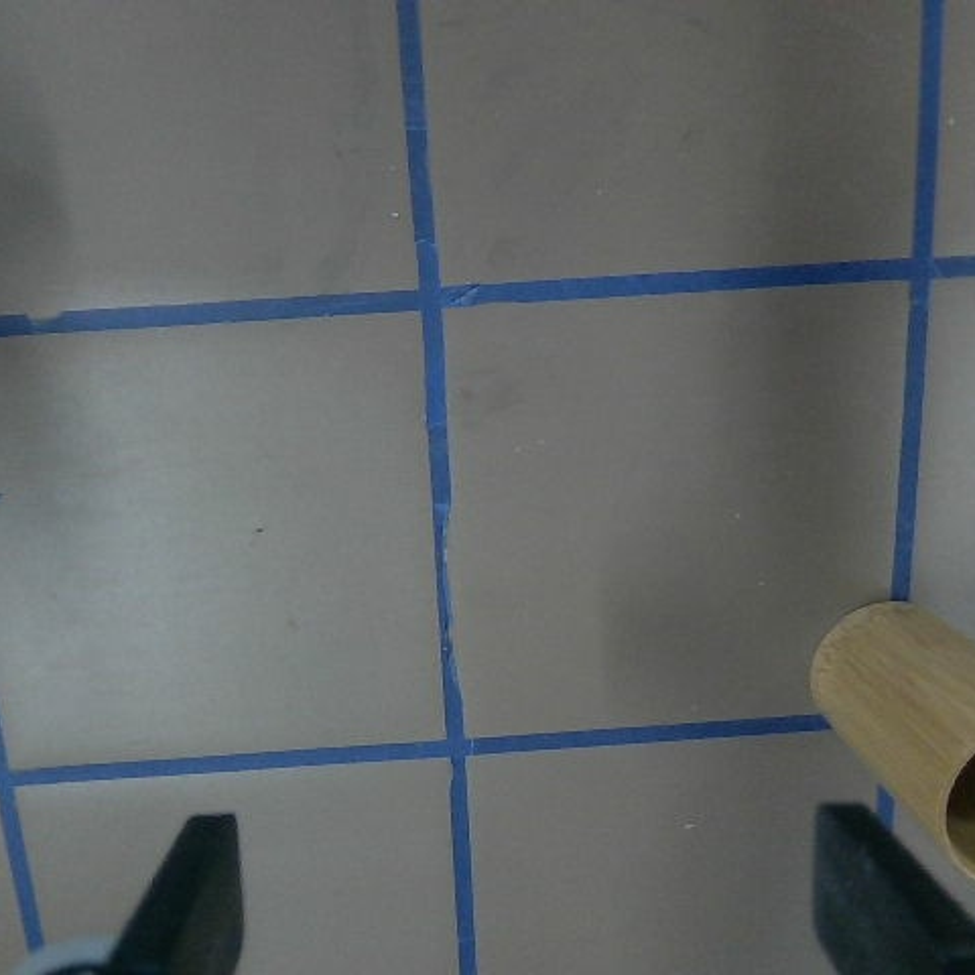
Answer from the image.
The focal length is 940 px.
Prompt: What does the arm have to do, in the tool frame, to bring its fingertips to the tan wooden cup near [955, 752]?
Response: Right 0.193 metres, down 0.075 metres, forward 0.217 metres.

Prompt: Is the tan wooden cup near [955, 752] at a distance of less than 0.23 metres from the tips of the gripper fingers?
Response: No.

